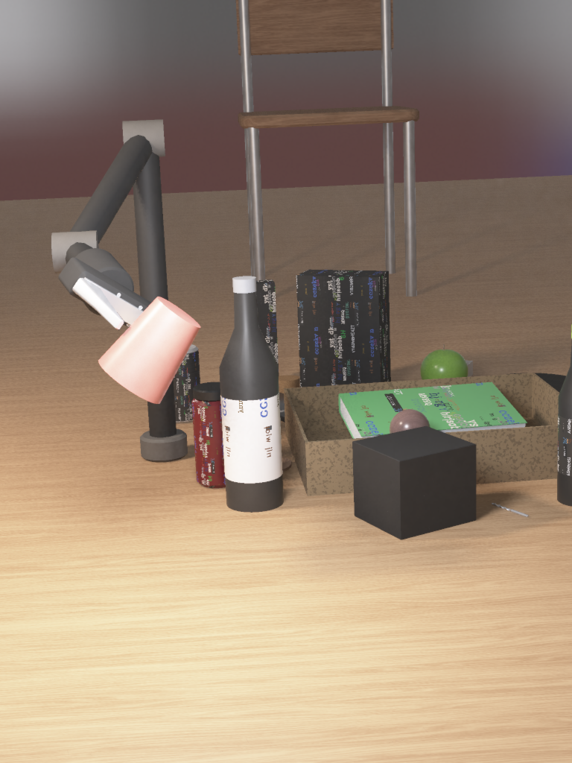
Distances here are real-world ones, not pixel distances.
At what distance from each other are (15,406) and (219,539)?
2.614 feet

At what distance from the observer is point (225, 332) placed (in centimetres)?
274.5

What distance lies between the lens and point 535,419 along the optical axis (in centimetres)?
194.8

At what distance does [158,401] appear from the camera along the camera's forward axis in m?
1.385

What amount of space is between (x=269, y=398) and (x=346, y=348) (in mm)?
532

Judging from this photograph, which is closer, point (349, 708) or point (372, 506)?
point (349, 708)

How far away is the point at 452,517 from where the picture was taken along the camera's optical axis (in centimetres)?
151.5

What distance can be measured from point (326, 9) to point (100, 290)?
2090mm

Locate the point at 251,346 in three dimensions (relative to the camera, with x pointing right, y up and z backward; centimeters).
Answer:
(-4.4, 4.5, -155.9)

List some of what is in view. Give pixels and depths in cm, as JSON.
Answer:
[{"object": "bottle", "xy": [250, 410], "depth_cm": 156.5}]

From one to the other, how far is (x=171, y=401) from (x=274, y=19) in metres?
1.784

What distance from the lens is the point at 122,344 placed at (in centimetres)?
136.6

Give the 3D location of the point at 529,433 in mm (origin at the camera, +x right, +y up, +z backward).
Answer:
(328, -70, -1661)

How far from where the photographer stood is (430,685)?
1.129m

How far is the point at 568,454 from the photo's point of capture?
5.114 ft

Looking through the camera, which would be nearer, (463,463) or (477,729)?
(477,729)

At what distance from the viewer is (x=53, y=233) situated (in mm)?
1611

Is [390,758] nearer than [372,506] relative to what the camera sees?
Yes
